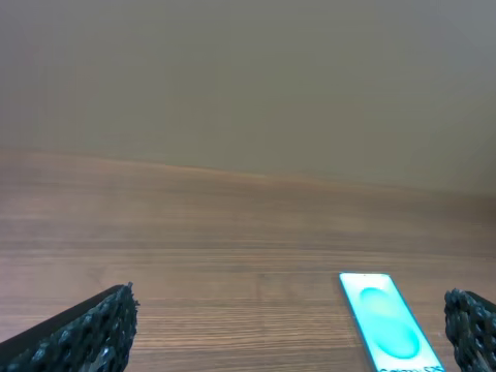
how far is the phone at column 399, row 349 off the gripper centerline, left or right? Report lengths in metres. Return JSON. Count right as positive.
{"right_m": 0.099}

Along the approach vector, what's the offset from the TCP to the phone? Report lengths in metres. Return JSON.
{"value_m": 0.152}

Teleop check: in the wrist view, should I jog up or down to line up with the phone, and how far? Report lengths in metres. Return JSON. Count down as positive.
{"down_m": 0.214}

